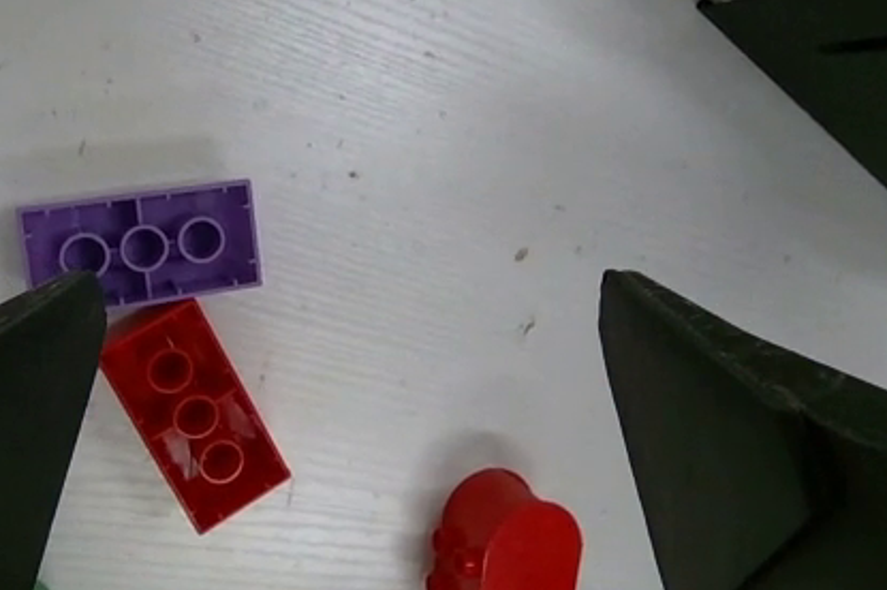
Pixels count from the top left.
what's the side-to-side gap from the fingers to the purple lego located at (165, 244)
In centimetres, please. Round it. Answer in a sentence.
The side offset from the fingertips to the purple lego located at (165, 244) works out to 5 cm left.
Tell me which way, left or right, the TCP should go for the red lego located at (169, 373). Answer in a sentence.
The red lego located at (169, 373) lies to the gripper's left.
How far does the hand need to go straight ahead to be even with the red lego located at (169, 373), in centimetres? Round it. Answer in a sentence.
In the gripper's forward direction, the gap from the tips to the red lego located at (169, 373) measures 3 cm.
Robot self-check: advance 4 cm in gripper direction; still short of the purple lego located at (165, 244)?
yes
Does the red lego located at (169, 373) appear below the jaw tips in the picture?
Yes.
